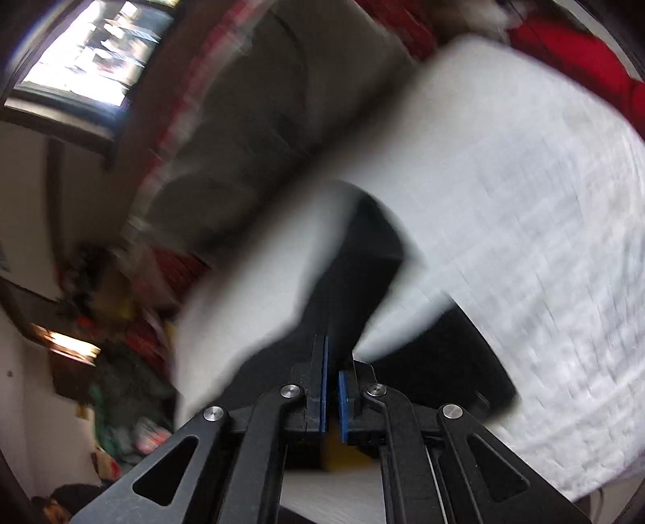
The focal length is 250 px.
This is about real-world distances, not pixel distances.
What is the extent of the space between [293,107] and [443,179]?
225mm

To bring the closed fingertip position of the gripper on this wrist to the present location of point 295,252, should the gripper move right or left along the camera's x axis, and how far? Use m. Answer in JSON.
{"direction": "left", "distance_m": 0.047}

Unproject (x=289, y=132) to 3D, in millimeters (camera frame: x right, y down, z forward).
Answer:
(-58, -212, 316)

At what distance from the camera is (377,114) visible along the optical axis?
30.9 cm

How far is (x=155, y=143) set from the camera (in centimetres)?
36.8

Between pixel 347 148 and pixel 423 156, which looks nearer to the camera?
pixel 423 156

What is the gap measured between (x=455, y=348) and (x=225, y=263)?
1.623ft

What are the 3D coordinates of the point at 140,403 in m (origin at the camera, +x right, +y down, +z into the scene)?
(-0.628, 0.422, 0.562)

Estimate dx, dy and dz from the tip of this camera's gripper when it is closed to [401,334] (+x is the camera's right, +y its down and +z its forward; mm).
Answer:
(61, 13, 74)

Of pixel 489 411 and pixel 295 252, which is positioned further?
pixel 295 252

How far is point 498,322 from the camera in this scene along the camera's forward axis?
148 mm

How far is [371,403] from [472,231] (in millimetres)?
168

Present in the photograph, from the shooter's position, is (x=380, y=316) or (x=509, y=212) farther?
(x=380, y=316)

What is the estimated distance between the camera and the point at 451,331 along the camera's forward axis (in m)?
0.170

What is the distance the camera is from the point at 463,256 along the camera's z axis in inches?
7.09

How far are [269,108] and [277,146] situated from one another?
0.067 m

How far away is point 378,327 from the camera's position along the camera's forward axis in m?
0.221

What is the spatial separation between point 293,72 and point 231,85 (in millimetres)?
85

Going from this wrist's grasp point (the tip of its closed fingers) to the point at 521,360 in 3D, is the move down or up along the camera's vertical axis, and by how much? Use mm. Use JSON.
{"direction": "down", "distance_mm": 23}

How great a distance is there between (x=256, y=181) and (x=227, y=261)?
21.4 cm

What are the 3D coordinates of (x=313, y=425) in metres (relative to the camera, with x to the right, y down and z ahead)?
(-0.005, 0.046, 0.067)

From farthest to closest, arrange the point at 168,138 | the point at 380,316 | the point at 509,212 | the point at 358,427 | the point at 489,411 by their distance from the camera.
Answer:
1. the point at 168,138
2. the point at 380,316
3. the point at 509,212
4. the point at 489,411
5. the point at 358,427

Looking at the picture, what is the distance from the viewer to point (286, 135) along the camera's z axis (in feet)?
1.049

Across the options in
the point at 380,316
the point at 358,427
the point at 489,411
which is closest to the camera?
the point at 358,427

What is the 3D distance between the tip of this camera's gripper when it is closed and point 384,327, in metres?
0.101

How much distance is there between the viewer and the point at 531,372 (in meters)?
0.120

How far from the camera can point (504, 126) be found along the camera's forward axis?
164 millimetres
